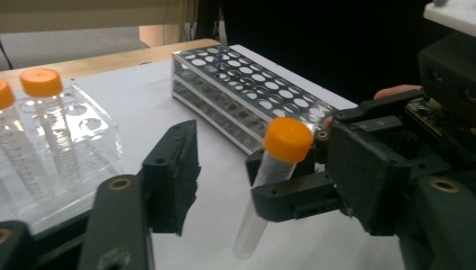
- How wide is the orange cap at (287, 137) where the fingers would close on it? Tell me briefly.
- Looks like 0.8 inches.
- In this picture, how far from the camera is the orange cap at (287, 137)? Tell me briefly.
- Around 4.2 inches.
